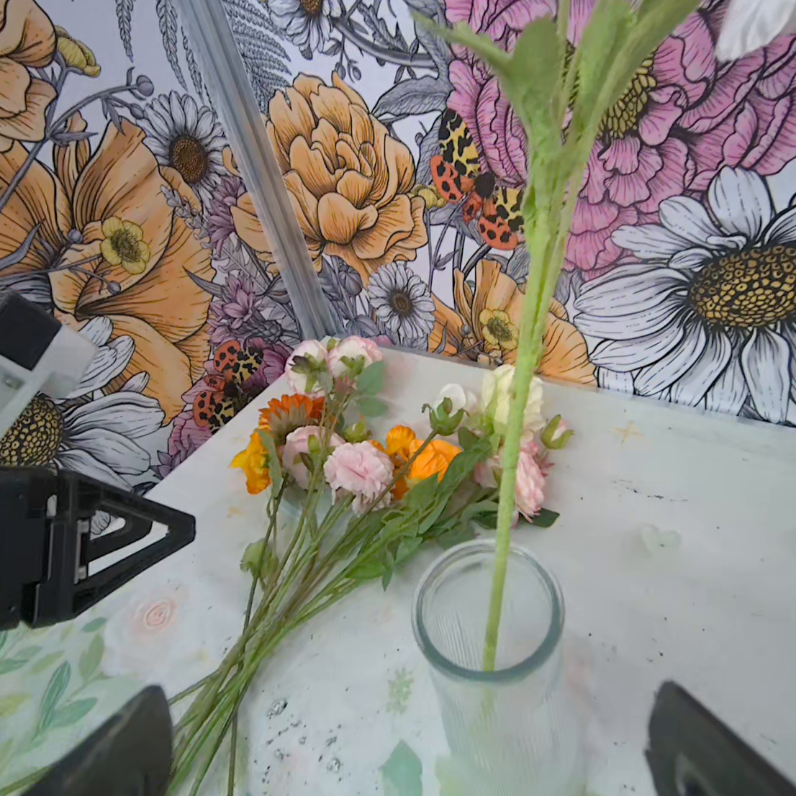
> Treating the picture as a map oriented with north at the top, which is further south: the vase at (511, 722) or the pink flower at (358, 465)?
The vase.
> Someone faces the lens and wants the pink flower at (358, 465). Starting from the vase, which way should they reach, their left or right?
Right.
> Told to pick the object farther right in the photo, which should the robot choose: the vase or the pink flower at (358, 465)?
The vase.
